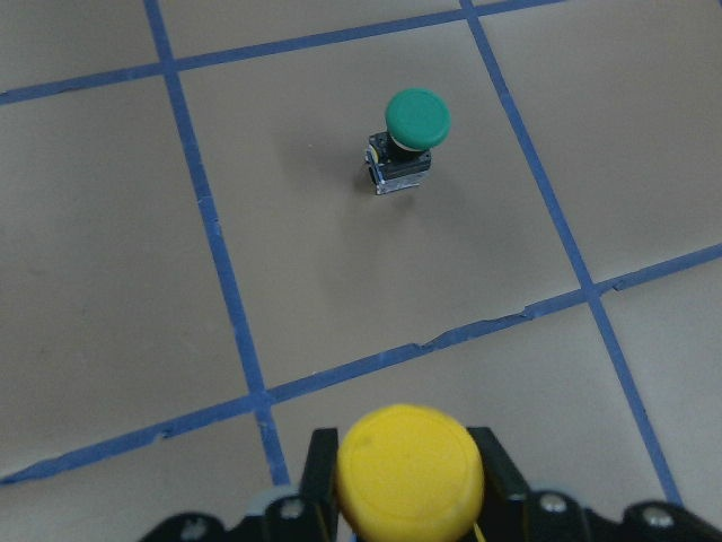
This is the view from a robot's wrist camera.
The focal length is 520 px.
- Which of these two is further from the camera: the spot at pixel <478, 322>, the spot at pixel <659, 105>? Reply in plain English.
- It's the spot at pixel <659, 105>.
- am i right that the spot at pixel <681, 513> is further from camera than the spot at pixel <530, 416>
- no
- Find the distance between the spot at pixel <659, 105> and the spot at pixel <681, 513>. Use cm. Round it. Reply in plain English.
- It comes to 40 centimeters.
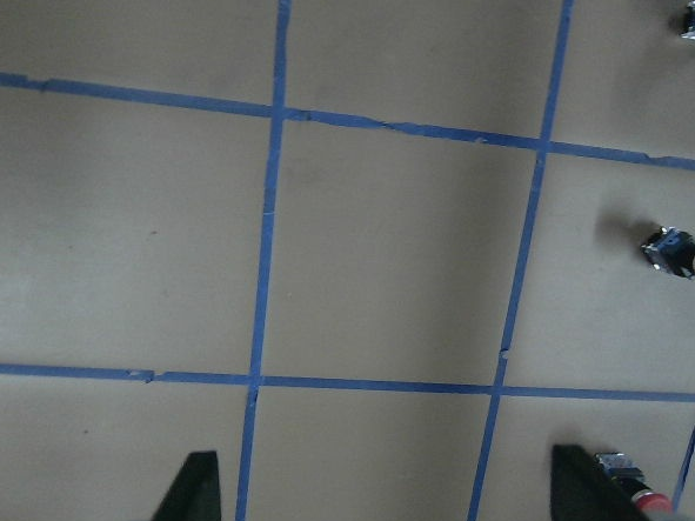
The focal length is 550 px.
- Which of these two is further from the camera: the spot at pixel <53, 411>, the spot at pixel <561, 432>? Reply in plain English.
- It's the spot at pixel <561, 432>.
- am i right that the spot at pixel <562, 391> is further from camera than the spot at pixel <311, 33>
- yes
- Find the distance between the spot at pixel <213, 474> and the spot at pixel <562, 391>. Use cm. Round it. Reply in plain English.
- It comes to 50 centimeters.
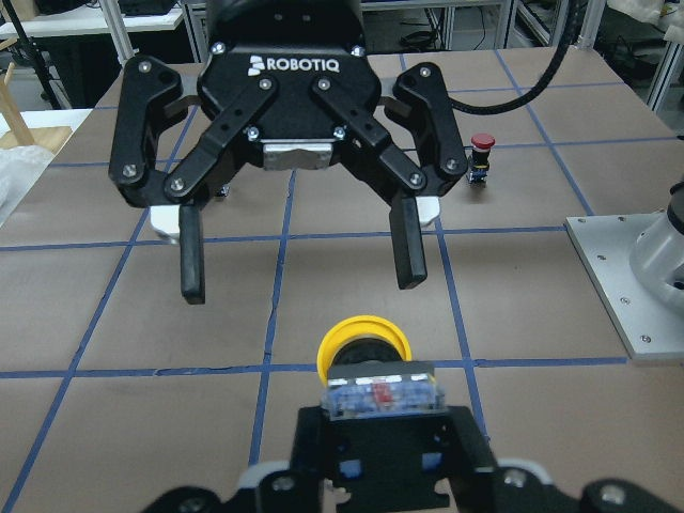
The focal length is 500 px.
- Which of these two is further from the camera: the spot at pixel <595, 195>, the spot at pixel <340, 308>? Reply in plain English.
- It's the spot at pixel <595, 195>.
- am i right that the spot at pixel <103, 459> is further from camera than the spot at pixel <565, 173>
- no
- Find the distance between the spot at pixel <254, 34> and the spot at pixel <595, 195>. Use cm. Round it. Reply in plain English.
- It comes to 75 centimeters.
